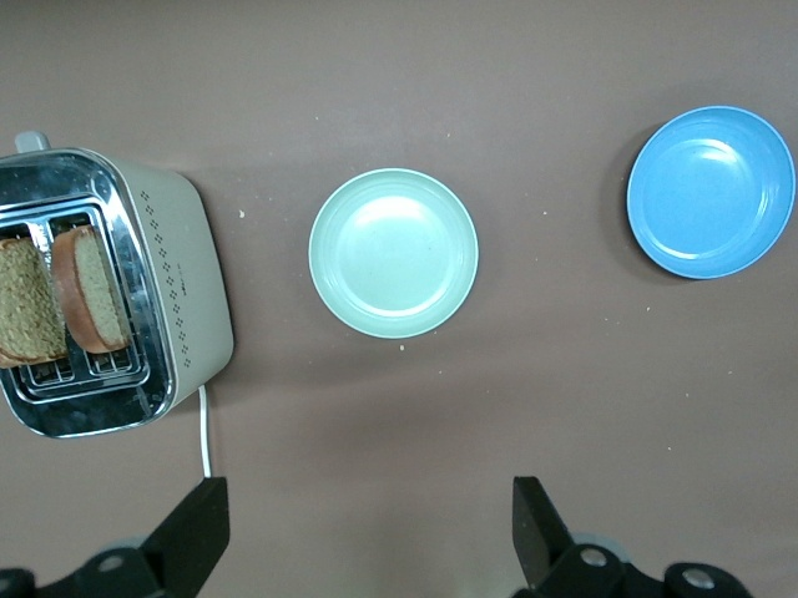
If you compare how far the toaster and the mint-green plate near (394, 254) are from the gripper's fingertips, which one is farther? The mint-green plate.
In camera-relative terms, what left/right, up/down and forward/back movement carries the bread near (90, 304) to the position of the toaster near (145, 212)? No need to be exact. Right by 1 inch / up by 3 inches / forward by 2 inches.
